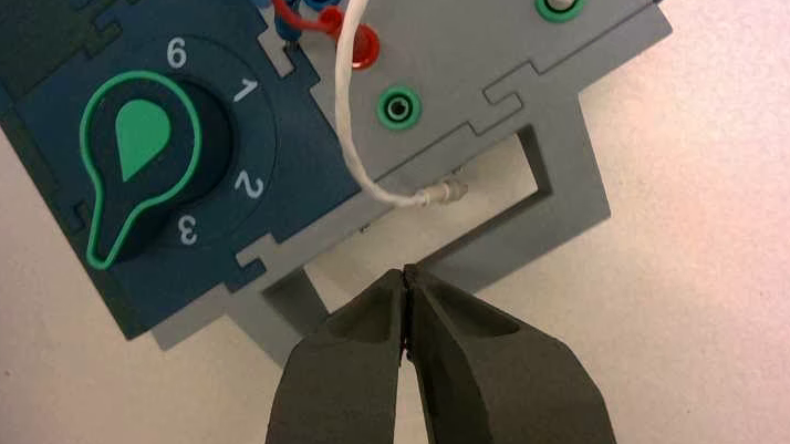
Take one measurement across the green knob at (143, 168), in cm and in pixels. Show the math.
Real span ≈ 4.2 cm
Edges: (88, 172), (226, 163)
Apparent span = √((226 − 88)² + (172 − 163)²) = 138 px
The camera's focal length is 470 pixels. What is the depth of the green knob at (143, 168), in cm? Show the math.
Distance = focal length × real span ÷ apparent span = 470 × 4.2 ÷ 138 = 14.3 cm
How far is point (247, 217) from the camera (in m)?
0.164
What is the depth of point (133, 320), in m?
0.175
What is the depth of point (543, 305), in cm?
22.7
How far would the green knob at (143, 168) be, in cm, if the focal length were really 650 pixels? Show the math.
Distance = focal length × real span ÷ apparent span = 650 × 4.2 ÷ 138 = 19.8 cm
